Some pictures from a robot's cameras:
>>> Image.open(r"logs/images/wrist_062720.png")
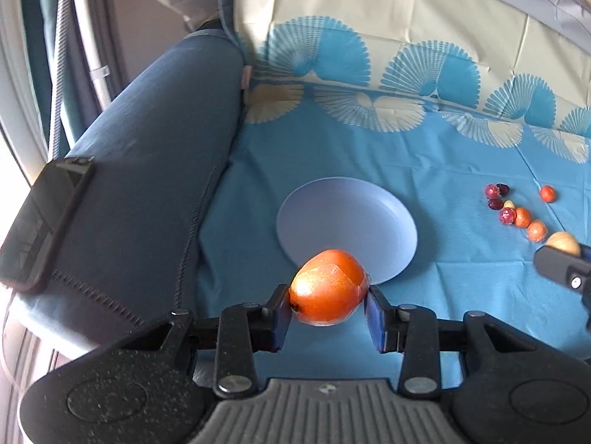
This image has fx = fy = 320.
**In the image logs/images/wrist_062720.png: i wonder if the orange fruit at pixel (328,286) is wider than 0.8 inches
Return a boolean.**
True

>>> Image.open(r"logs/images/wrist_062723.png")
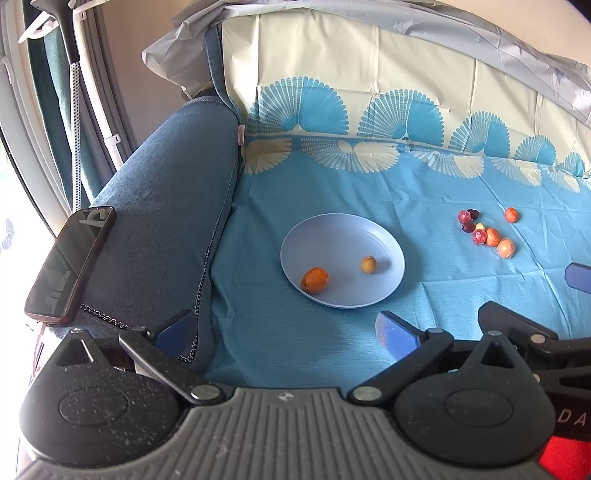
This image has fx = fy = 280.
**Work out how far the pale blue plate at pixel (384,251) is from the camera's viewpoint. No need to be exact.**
~18 inches

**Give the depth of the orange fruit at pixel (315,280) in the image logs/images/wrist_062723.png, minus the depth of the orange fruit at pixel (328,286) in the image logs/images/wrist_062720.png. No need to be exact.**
10 inches

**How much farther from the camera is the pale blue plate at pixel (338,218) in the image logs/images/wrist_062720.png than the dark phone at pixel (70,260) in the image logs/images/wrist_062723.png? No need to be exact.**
10 inches

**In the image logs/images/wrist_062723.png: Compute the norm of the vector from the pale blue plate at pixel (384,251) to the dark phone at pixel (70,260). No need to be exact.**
~18 inches

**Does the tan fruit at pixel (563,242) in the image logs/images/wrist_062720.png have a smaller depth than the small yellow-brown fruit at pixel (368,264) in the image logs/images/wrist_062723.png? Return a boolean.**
True

